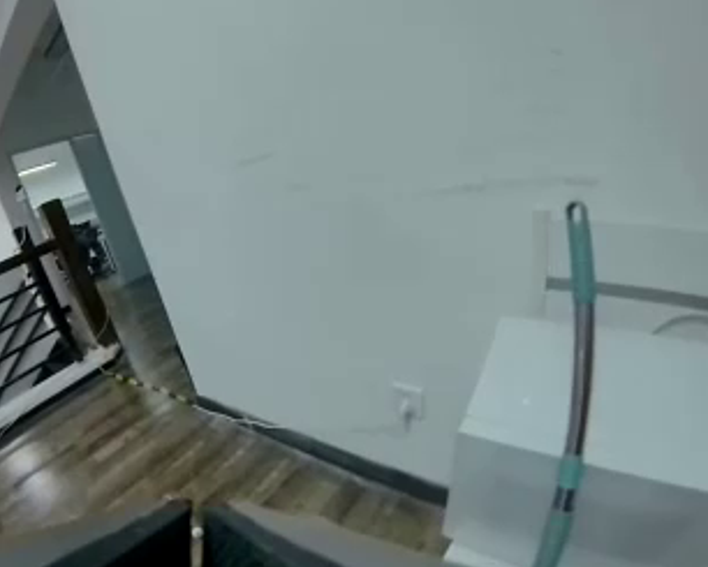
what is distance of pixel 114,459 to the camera 1200 mm
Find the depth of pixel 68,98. 3257 mm
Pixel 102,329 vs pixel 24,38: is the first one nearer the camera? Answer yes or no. No
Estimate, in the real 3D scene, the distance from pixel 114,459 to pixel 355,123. 1621 mm
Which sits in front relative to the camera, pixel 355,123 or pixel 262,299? Pixel 355,123
